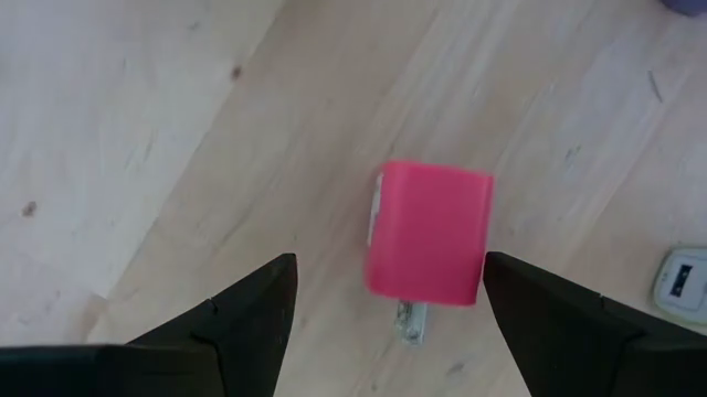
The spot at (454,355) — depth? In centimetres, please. Looks like 13.9 cm.
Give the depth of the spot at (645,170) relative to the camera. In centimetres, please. Roughly 13.9 cm.
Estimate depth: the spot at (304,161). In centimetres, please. Depth: 12.9 cm.
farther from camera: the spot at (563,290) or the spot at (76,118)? I'd go with the spot at (76,118).
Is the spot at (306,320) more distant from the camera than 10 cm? yep
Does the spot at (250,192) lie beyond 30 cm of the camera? nope
